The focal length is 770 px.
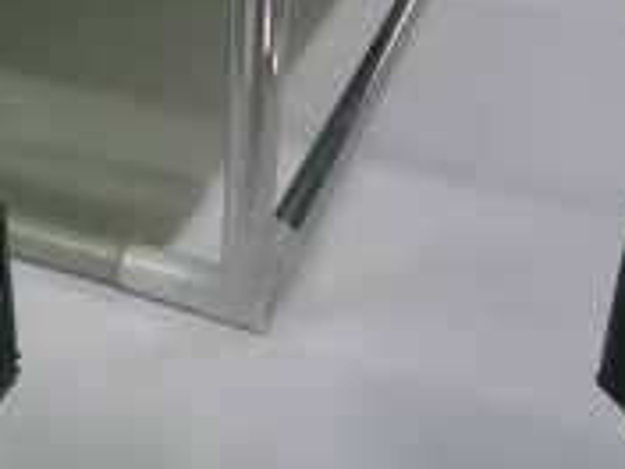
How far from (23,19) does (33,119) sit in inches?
2.99

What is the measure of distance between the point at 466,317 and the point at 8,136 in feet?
0.460

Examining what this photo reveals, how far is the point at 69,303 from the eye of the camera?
0.174 m

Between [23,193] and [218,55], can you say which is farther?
[218,55]

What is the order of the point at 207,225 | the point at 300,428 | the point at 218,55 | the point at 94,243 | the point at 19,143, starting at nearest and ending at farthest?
1. the point at 300,428
2. the point at 94,243
3. the point at 207,225
4. the point at 19,143
5. the point at 218,55

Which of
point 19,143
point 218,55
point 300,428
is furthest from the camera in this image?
point 218,55

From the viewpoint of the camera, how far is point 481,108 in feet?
0.848

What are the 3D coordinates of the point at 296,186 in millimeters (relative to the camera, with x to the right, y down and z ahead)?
(-5, -13, 211)

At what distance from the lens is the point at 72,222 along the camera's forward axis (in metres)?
0.193

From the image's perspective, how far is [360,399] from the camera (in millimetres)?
160

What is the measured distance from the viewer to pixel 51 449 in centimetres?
14.4

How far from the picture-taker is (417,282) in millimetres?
190

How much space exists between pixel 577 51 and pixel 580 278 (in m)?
0.134

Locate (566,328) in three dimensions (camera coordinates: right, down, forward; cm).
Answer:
(5.7, 2.1, 18.2)

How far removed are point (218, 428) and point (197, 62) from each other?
15.2 cm

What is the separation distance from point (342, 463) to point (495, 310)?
0.057 m

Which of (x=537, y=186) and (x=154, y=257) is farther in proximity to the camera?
(x=537, y=186)

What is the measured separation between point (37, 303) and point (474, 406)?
0.098 m

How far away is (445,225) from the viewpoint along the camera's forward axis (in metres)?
0.208

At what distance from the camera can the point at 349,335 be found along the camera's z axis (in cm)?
17.4

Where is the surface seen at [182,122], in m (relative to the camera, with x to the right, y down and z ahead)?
(-0.040, -0.035, 0.235)

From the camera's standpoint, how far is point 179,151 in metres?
0.222
